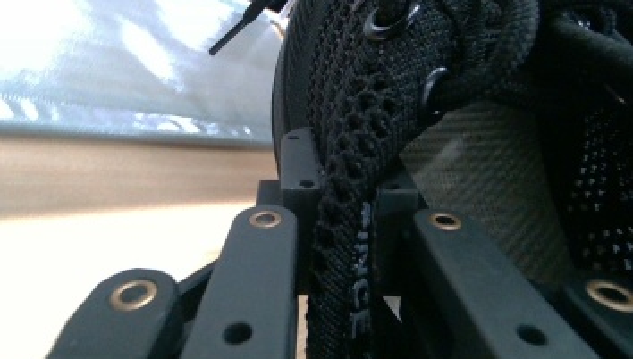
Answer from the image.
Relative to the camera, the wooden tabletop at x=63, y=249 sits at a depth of 0.196 m.
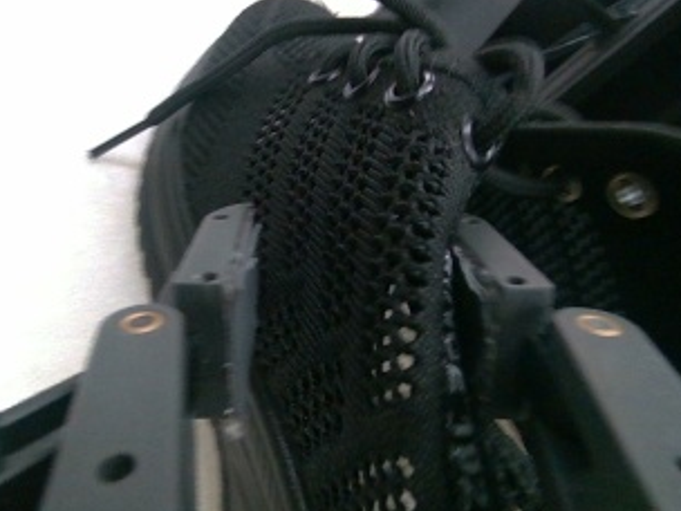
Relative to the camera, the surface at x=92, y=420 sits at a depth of 0.057 m.
